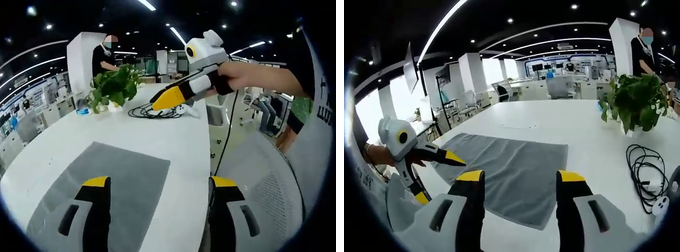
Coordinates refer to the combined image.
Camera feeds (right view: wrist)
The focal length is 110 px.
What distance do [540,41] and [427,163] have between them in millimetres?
5853

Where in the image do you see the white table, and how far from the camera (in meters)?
(580, 125), 0.524 meters

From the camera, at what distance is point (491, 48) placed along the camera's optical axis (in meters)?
4.430

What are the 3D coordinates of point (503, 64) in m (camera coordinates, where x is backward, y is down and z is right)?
(-5.632, -3.263, -0.778)

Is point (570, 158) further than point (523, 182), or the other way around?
point (570, 158)

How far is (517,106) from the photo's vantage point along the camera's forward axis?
1090mm

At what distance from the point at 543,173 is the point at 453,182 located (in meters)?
0.331

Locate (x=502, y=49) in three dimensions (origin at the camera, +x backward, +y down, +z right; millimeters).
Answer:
(-4756, -3773, -788)

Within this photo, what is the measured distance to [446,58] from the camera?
3.551 m

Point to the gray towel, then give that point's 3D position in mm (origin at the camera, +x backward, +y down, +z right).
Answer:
(507, 168), at (-368, 162, -38)

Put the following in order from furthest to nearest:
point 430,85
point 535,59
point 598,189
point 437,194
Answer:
point 535,59 → point 430,85 → point 437,194 → point 598,189

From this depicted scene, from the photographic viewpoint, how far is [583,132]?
47.2 centimetres

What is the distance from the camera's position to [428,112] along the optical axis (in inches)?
29.54

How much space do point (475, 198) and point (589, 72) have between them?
143.16 inches

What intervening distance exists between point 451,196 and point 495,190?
28.8 centimetres

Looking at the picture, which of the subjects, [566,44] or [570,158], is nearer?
[570,158]

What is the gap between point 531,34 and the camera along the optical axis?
3.466m

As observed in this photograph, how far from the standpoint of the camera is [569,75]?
2224 millimetres

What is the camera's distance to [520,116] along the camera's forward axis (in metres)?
0.815

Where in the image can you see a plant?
(632, 105)
